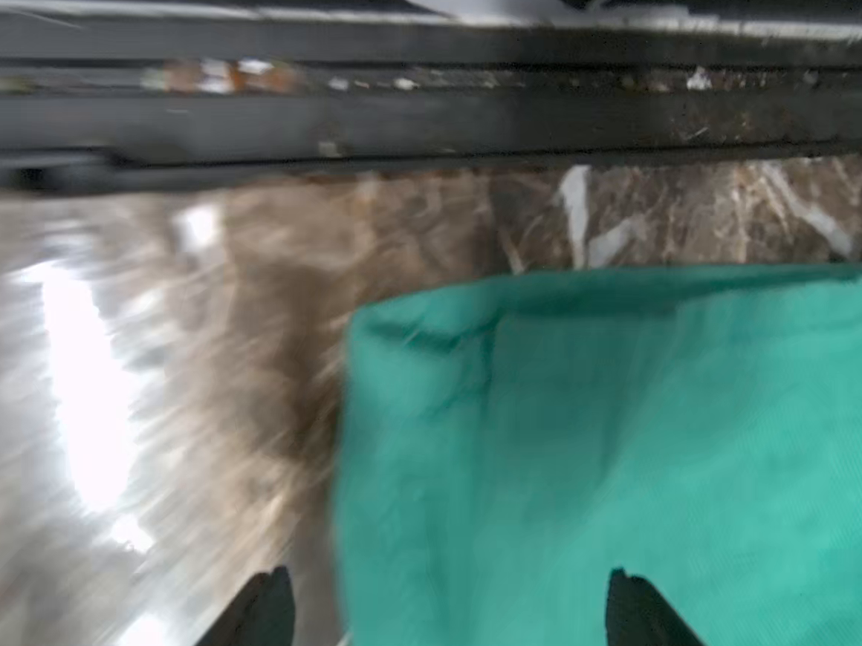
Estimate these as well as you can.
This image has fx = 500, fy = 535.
Determine the axial distance between the fingertips and the teal cloth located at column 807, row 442. In inches, please.
2.2 inches
By how much, and which way, is the teal cloth off to the side of the gripper, in inches?
Right 4.1 inches
